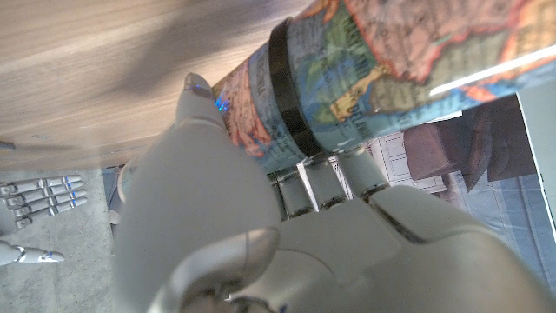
From the viewpoint of this photo, the spot at pixel [188, 61] is 0.189 meters away.
The distance between the lens and the spot at pixel [88, 63] is 0.168 meters.
The spot at pixel [248, 36] sits 0.168 meters from the camera.
Relative to the camera, the spot at pixel [64, 69] sits at a depth of 0.171 meters.
Of the spot at pixel [53, 287] and the spot at pixel [55, 29], the lower depth value goes to the spot at pixel [55, 29].
Seen from the camera, the spot at pixel [58, 41] lies at a depth of 0.140 meters.
